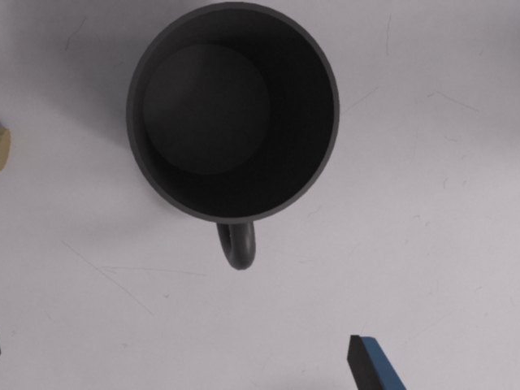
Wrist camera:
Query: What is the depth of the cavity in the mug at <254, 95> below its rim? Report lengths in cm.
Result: 6.2 cm
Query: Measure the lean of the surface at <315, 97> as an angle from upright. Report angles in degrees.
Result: 2 deg
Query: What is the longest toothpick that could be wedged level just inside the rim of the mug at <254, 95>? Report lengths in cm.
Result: 7.2 cm
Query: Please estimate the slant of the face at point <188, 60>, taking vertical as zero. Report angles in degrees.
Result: 90 deg
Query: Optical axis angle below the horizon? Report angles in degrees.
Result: 70 deg
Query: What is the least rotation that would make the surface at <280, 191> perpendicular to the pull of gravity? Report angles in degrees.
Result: 89 deg
